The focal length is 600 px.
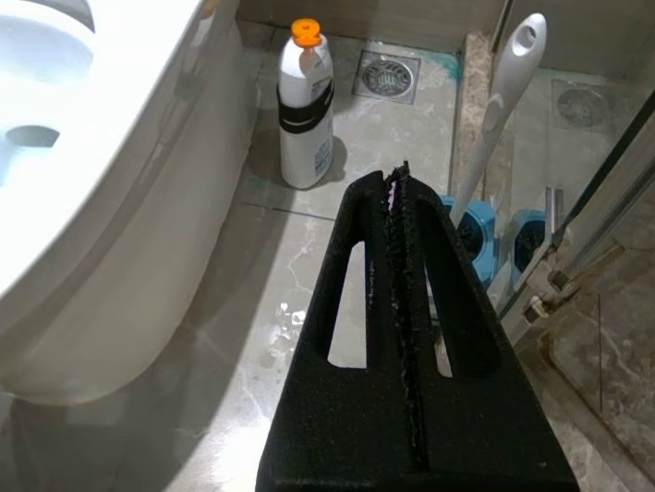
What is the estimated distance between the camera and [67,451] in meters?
0.687

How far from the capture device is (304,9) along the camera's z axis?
0.949 metres

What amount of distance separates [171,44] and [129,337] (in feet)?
1.121

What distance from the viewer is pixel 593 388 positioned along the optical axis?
2.329ft

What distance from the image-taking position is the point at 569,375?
0.718 meters

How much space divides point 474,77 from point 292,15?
0.314 meters

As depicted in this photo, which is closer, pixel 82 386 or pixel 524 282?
pixel 524 282

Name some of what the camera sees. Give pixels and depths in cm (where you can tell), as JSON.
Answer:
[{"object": "toilet brush", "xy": [503, 111]}, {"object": "cleaner", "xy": [304, 111], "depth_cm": 70.2}]

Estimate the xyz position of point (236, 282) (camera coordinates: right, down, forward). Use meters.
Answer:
(-0.119, 0.045, 0.779)

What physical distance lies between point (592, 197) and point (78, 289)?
361 mm

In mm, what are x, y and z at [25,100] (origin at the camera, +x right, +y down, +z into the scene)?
(-311, -150, 602)

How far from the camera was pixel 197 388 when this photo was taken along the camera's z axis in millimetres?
718

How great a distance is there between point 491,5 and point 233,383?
661 millimetres

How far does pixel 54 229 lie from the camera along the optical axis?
0.365 m

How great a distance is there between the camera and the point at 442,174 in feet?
2.882

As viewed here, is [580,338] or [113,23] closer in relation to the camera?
[113,23]

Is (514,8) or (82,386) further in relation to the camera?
(514,8)

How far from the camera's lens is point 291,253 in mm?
803
